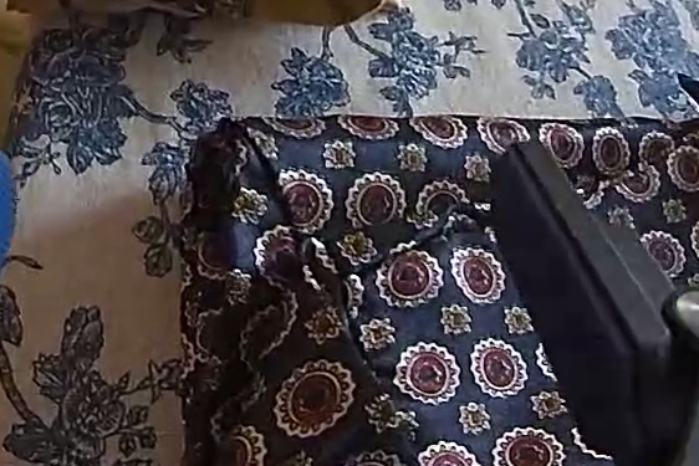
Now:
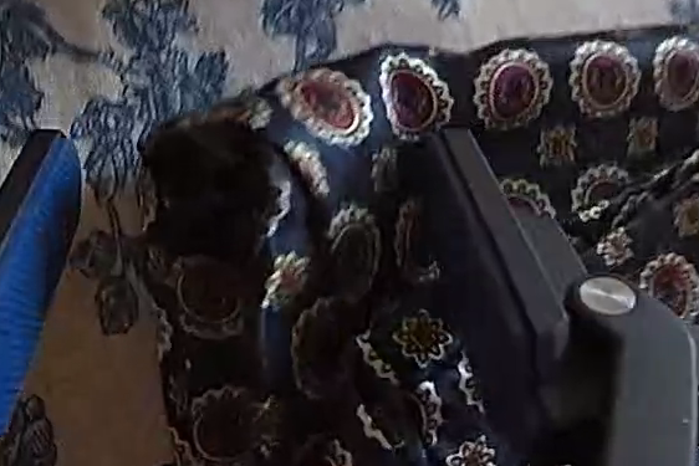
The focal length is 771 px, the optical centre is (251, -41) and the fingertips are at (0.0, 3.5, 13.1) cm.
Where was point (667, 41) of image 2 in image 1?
[554, 124]
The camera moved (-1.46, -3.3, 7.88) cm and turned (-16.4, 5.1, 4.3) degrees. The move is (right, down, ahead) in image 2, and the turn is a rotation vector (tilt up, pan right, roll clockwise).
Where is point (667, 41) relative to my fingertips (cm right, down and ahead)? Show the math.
Same point in image 1: (554, 124)
Lens distortion: large, but it has little effect on this depth
Without the rotation = (554, 124) rotated by (16.4, -5.1, -4.3) degrees = (476, -120)
Parallax in x = 476 - 667 = -191 px
Pixels from centre = 476 - 251 = 225 px
Depth = (focal length * move right - pixels from centre * move ahead) / parallax = (771 * (-1.46) - 225 * 7.88) / (-191) = (-1125.66 - 1773) / (-191) = -2898.66 / (-191) = 15.2 cm
Right of the camera ≈ 9.2 cm
Down from the camera ≈ 1.8 cm
From the fingertips = (right, down, depth) - fingertips = (9.2, 1.8, 15.2) - (0.0, 3.5, 13.1) = (9.2, -1.7, 2.1) cm
If I closed now, would that point be between the fingertips? no
